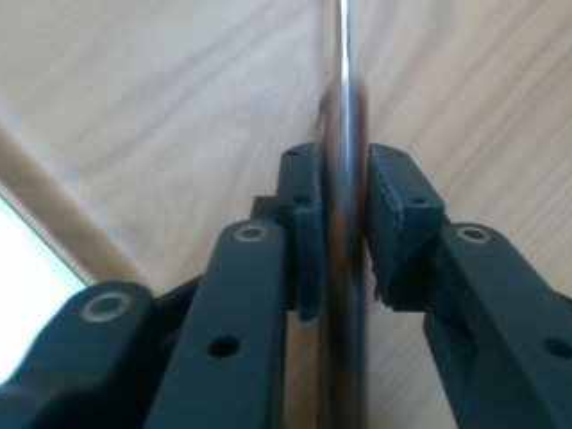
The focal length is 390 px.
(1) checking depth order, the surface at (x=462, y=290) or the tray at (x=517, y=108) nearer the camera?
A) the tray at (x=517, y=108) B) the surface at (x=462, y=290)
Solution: B
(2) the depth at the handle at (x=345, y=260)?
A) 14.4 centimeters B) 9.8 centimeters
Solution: B
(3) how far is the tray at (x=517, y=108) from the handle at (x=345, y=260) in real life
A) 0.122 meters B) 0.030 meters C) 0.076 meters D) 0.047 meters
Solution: C
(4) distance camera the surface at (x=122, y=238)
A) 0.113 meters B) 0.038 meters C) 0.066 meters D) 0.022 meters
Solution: A
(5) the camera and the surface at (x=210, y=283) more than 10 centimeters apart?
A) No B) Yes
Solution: A
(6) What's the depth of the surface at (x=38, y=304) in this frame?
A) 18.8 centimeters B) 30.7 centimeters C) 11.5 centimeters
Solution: C
